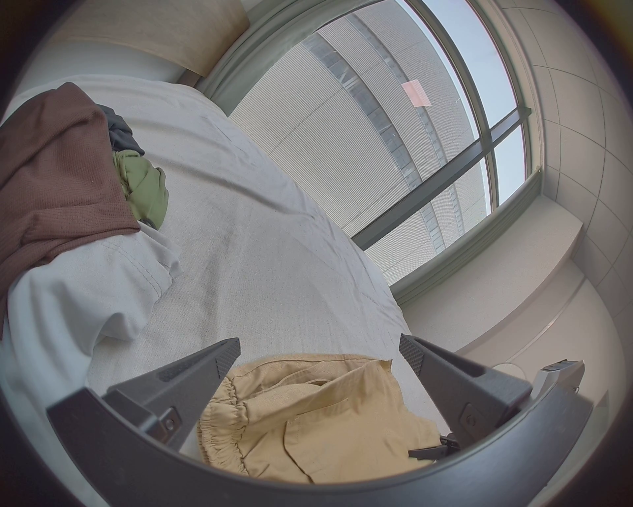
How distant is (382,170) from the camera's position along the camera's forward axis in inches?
46.17

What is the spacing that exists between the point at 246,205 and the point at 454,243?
2007 mm

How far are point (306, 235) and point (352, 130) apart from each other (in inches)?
36.21

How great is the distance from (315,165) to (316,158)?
0.048 metres

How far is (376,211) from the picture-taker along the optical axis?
137.4 cm

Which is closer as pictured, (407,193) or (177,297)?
(177,297)

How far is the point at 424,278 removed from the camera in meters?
1.671

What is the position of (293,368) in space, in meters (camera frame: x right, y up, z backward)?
(-0.029, -0.154, -0.201)

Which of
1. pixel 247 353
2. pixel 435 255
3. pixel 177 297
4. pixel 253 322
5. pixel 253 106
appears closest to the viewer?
pixel 177 297

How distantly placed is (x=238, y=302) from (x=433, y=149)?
166.6 centimetres

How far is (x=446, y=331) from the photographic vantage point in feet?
4.751

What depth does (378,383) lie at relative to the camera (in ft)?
0.917

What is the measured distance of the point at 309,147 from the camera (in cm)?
100.4

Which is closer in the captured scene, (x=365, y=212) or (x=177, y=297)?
(x=177, y=297)

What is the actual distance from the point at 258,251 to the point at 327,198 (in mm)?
1027

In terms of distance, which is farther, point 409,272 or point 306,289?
point 409,272

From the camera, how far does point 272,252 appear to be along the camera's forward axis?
34.6cm

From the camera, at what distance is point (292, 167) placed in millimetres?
1060

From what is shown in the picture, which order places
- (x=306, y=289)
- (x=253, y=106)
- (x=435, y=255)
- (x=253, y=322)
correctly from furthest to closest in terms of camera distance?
(x=435, y=255) → (x=253, y=106) → (x=306, y=289) → (x=253, y=322)

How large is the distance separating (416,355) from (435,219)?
174.0 centimetres

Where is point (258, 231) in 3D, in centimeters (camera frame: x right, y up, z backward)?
(-12.0, 4.8, -34.9)

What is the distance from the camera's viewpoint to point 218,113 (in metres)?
0.624

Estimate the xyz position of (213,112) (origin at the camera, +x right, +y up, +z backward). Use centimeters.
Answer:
(-47.0, 64.9, -56.8)
